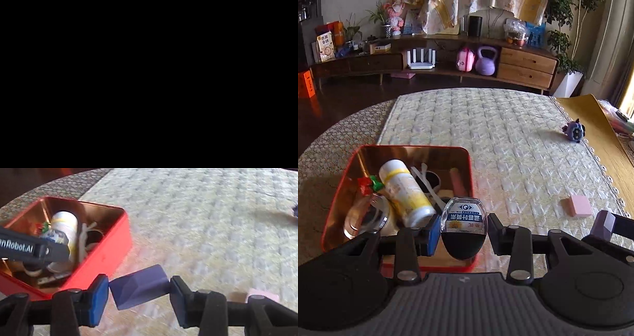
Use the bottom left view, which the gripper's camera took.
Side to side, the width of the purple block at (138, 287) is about 18mm.
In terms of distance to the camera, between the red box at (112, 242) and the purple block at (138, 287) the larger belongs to the red box.
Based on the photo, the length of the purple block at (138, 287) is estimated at 33mm.
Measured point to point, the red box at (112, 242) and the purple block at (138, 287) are 201mm apart.
